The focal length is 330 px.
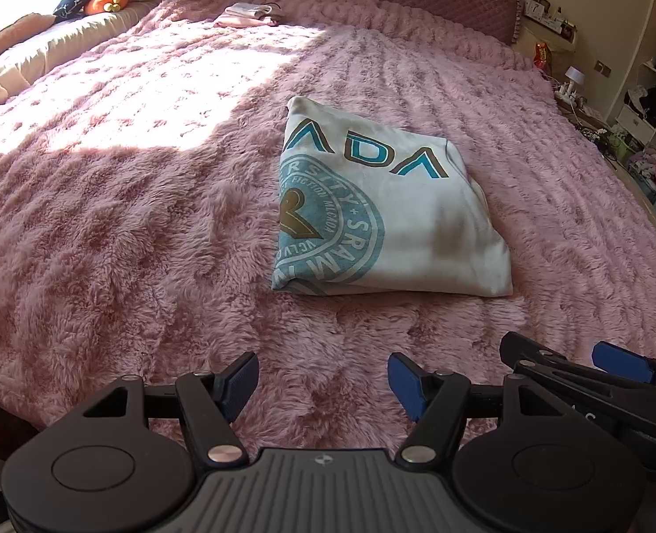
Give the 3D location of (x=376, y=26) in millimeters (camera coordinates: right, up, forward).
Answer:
(240, 1180, 1292)

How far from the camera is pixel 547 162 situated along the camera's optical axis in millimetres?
579

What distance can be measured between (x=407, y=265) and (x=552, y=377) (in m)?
0.196

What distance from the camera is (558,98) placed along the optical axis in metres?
1.156

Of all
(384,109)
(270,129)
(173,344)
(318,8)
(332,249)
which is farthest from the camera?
(318,8)

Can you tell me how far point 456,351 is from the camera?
277 mm

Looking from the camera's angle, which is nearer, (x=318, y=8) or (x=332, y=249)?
(x=332, y=249)

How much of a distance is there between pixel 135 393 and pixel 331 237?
240 millimetres

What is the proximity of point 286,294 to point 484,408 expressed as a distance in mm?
226

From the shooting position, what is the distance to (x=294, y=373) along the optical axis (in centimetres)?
24.5

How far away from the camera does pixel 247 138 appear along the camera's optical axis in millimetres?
431

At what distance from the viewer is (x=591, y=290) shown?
1.143ft

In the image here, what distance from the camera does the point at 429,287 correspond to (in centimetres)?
30.2

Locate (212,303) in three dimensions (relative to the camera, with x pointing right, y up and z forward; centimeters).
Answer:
(-10.1, -3.2, 27.4)

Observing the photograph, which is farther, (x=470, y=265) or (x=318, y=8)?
(x=318, y=8)

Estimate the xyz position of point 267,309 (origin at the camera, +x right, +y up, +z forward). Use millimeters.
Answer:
(-53, -37, 280)

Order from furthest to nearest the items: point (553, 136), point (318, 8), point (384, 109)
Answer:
1. point (318, 8)
2. point (553, 136)
3. point (384, 109)

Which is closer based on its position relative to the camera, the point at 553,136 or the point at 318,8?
the point at 553,136

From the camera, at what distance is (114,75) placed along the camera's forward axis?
1.926 feet

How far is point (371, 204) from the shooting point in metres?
0.344

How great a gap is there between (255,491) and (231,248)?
28.4 cm

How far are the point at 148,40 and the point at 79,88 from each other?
492 mm
